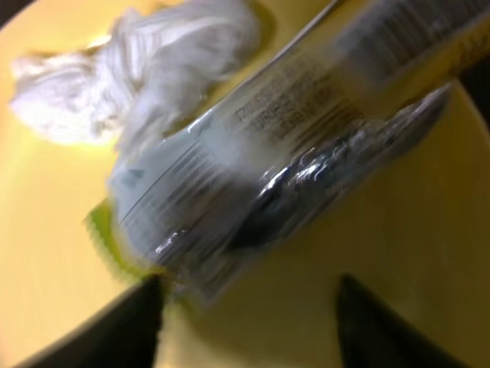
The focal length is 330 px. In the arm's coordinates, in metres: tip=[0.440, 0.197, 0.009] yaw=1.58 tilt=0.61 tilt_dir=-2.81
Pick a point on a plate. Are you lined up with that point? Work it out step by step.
Plate: at (420, 233)
Spot straight below the gripper: (252, 297)
Offset right in the image ~ 0.048 m
Offset up in the image ~ 0.020 m
Image right, in the arm's axes = (cos(yaw), sin(yaw)) = (cos(1.58), sin(1.58)) = (-0.009, 1.000)
Image up, in the arm's axes = (-sin(yaw), cos(yaw)) = (-1.000, -0.009)
Move = offset right * image right + offset up * image up = 0.048 * (-0.009, 1.000) + 0.020 * (-1.000, -0.009) = (-0.020, 0.048) m
Goal = tip + move = (0.440, 0.197) + (-0.020, 0.048) = (0.420, 0.245) m
Distance to move = sqrt((-0.020)**2 + 0.048**2) = 0.052 m
Lined up (within 0.02 m)? 0.052 >= 0.02, so no
